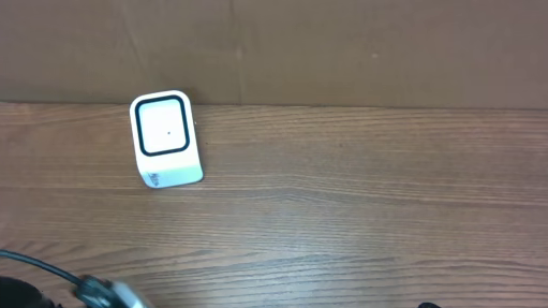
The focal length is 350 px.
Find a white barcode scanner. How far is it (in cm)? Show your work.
Pixel: (163, 128)
Edges: (156, 92), (173, 185)
Size in pixels = √((173 - 156)² + (185 - 92)²) = 95 px
Physical size ≈ 13.9 cm
Distance = focal length · physical size / size in pixels = 350 · 13.9 / 95 = 51.2 cm
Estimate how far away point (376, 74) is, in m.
0.516
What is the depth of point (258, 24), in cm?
45.1
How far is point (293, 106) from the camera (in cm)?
59.4
